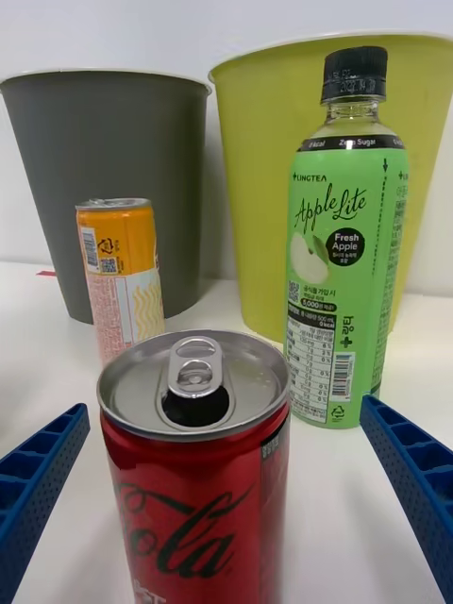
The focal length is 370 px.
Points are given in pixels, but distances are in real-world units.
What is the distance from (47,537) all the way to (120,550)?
36mm

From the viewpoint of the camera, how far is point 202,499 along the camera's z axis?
3.31 inches

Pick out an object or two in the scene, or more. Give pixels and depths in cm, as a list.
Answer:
- red can (196, 463): 8.1 cm
- light green bin (270, 180): 28.4 cm
- gray bin (105, 180): 32.2 cm
- green bottle (343, 256): 18.9 cm

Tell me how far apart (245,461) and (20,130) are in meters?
0.354

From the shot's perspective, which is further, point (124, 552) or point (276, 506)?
point (124, 552)

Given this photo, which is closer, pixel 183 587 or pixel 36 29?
pixel 183 587

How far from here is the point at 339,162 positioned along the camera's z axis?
6.96 inches

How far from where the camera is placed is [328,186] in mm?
181

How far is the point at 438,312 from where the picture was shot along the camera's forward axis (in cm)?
39.5

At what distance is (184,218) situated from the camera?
379 millimetres

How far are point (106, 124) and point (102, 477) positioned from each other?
26.3 centimetres

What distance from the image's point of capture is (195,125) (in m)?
0.354

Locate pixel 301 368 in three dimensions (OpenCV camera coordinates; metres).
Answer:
(0.046, 0.040, 0.225)

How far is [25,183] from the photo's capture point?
1.860 ft

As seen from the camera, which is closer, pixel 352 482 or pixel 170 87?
pixel 352 482

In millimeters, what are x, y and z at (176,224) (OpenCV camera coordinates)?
(-48, -79, 372)

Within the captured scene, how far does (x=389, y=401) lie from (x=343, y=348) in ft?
0.269

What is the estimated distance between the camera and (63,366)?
31.4 centimetres
